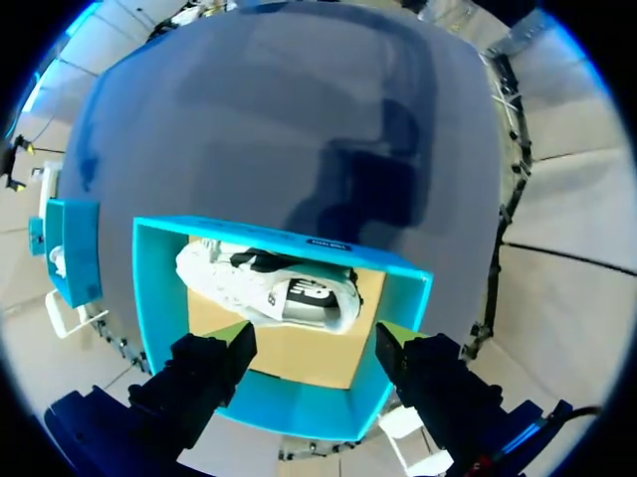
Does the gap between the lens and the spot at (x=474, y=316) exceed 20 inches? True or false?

false

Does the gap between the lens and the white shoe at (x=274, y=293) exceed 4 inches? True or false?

true

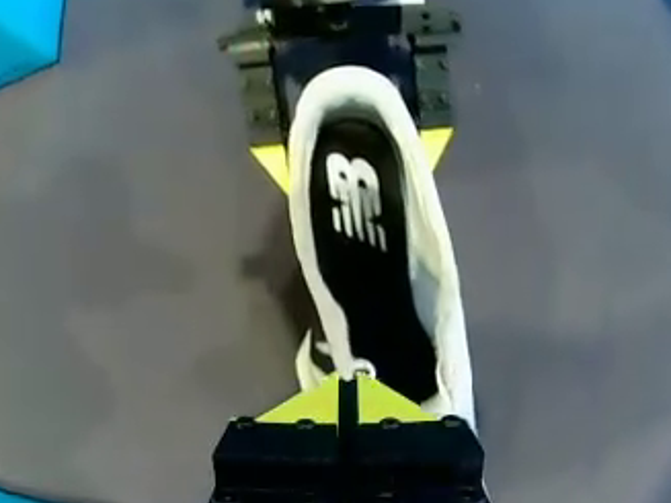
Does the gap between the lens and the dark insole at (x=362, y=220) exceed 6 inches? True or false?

true

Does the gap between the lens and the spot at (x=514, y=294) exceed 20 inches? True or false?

false

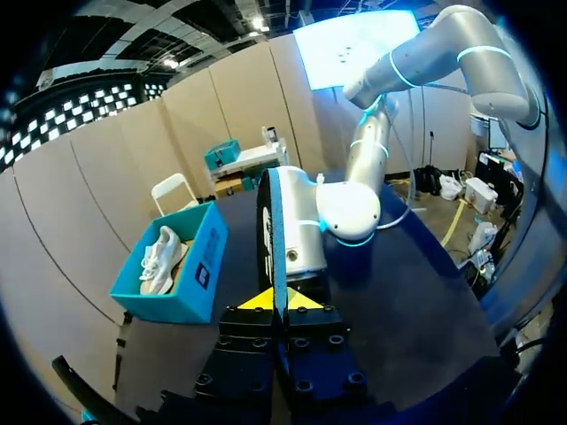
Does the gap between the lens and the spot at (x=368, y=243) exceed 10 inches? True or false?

true

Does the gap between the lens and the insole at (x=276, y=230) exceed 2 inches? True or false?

true

